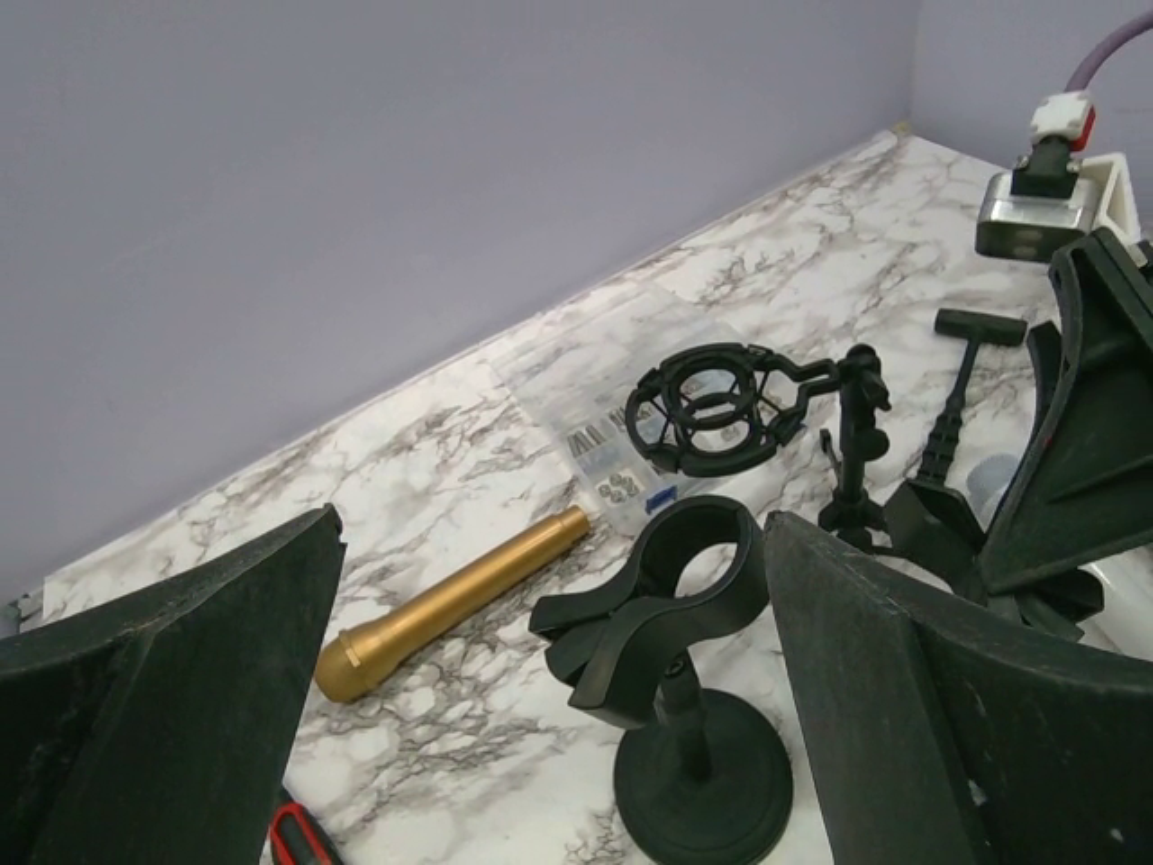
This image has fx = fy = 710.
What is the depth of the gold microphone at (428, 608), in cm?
51.7
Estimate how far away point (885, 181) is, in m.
0.83
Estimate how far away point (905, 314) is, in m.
0.67
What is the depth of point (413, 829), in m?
0.46
